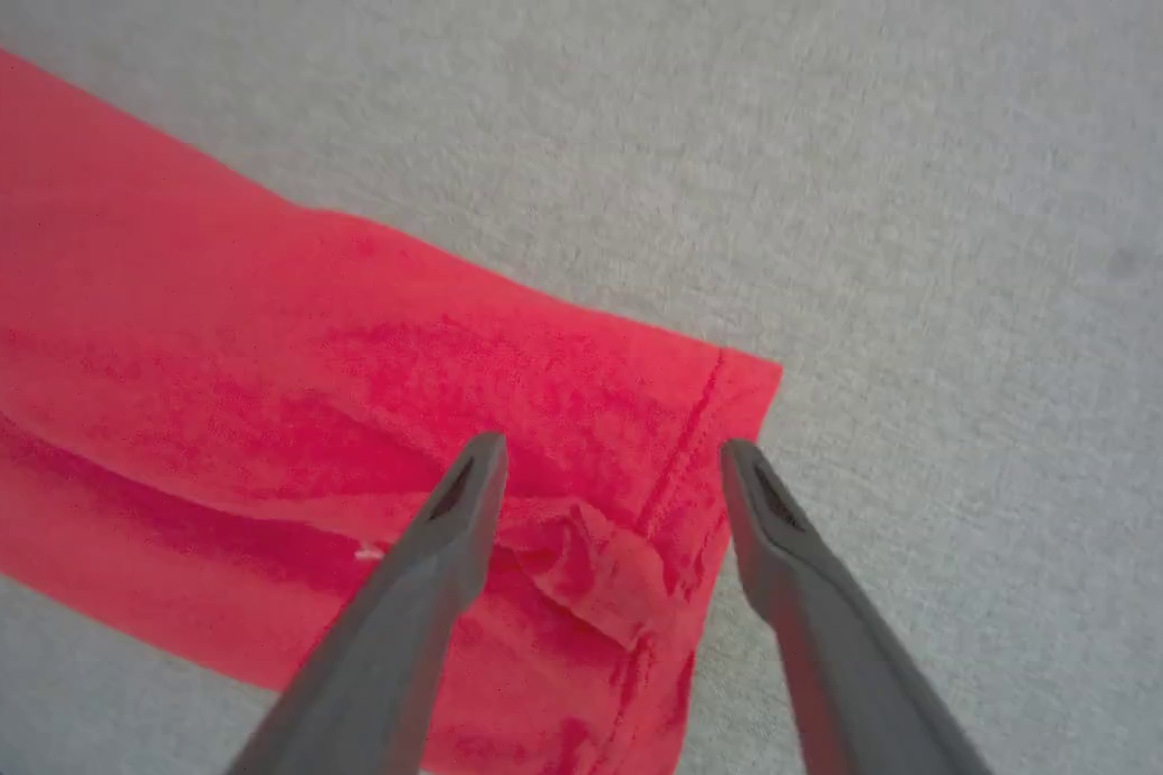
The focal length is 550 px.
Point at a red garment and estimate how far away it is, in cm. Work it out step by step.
Pixel: (196, 370)
Endpoints: (165, 648), (345, 216)
Size in the image = sqrt((345 - 165)**2 + (648 - 216)**2) = 468 px
Physical size ~ 13.3 cm
Depth = focal length * physical size / size in the image = 550 * 13.3 / 468 = 15.6 cm
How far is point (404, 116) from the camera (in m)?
0.175
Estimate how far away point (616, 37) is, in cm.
18.2
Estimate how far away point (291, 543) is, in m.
0.151
